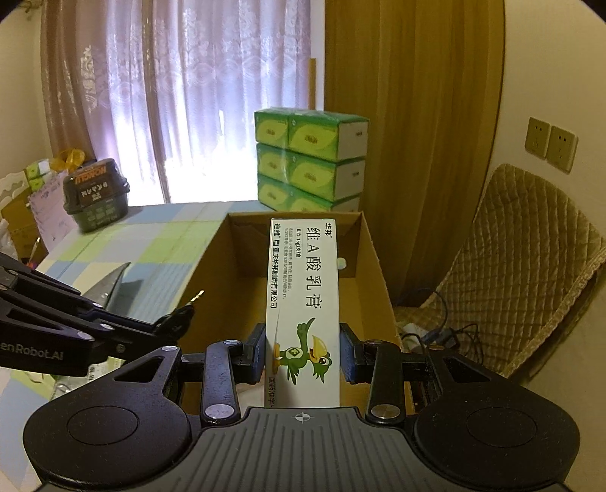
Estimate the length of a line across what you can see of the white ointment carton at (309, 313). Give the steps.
True size ≈ 3.5 cm
Endpoints: (266, 313), (339, 313)
Apparent size = 339 - 266 = 73 px
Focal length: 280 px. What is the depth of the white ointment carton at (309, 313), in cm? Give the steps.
Distance = focal length × true size / apparent size = 280 × 3.5 / 73 = 13.4 cm
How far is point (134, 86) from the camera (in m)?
1.16
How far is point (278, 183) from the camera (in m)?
0.65
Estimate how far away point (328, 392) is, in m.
0.12
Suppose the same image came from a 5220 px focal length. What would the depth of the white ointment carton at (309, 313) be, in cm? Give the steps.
Distance = focal length × true size / apparent size = 5220 × 3.5 / 73 = 250.3 cm
